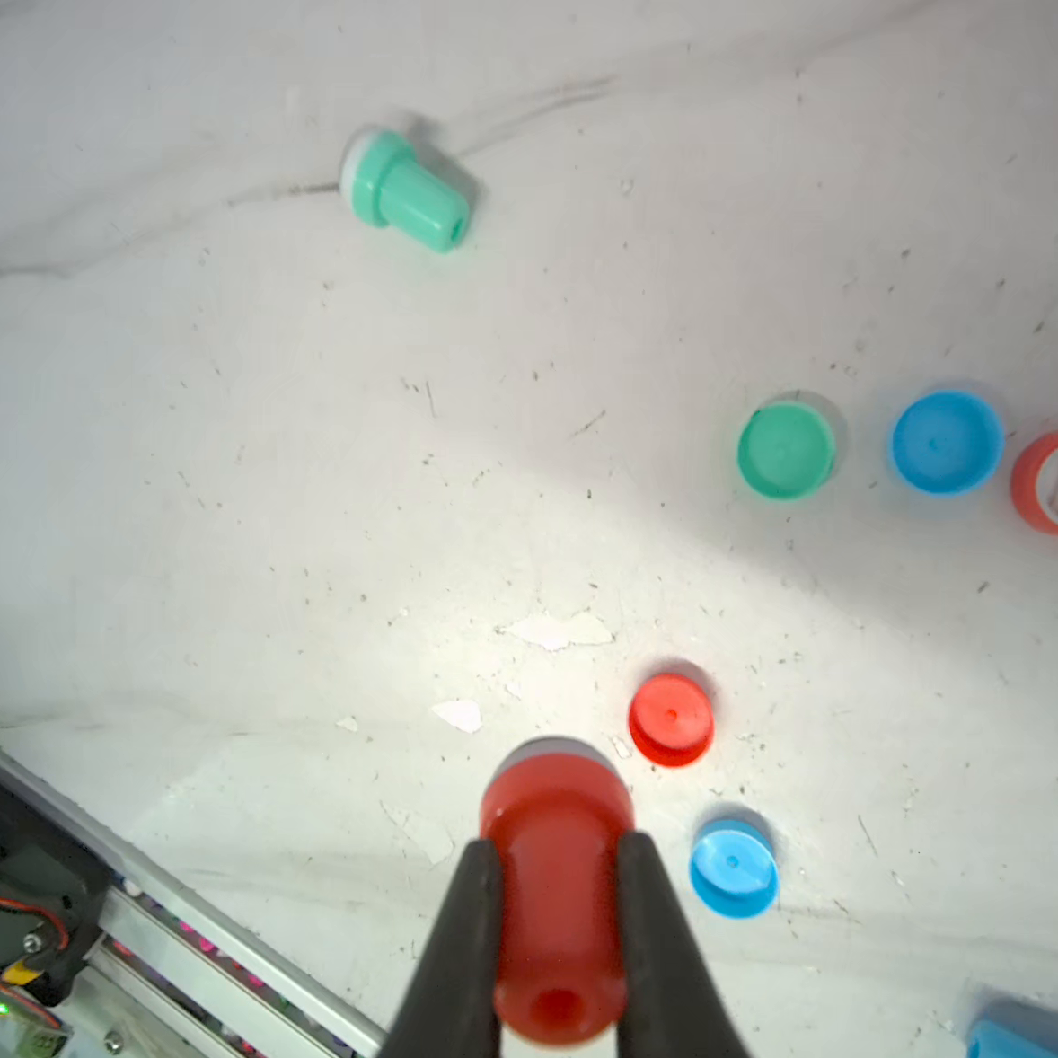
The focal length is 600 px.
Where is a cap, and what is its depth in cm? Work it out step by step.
Location: (668, 709)
Opposite edges: (671, 674), (671, 766)
Span in pixels = 766 - 674 = 92 px
Physical span ≈ 2.8 cm
Depth = focal length * physical span / span in pixels = 600 * 2.8 / 92 = 18.3 cm
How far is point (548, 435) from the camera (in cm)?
19.6
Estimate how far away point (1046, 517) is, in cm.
15.6
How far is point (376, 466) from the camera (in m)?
0.21
